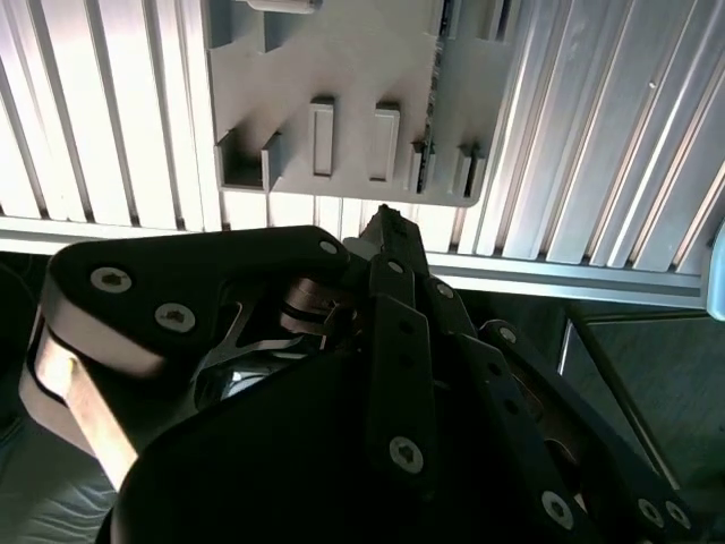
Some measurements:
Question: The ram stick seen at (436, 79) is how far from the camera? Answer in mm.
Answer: The ram stick seen at (436, 79) lies at roughly 311 mm from the camera.

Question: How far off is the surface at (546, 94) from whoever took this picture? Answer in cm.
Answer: The distance from the camera to the surface at (546, 94) is 32.3 cm.

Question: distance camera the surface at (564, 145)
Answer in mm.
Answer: The camera sees the surface at (564, 145) at a depth of 342 mm.

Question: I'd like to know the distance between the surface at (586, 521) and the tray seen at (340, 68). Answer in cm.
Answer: The estimated distance from the tray seen at (340, 68) to the surface at (586, 521) is 30.6 cm.

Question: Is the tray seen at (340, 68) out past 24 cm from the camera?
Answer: yes

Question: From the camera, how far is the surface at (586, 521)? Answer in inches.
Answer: The surface at (586, 521) appears at a camera distance of 2.7 in.

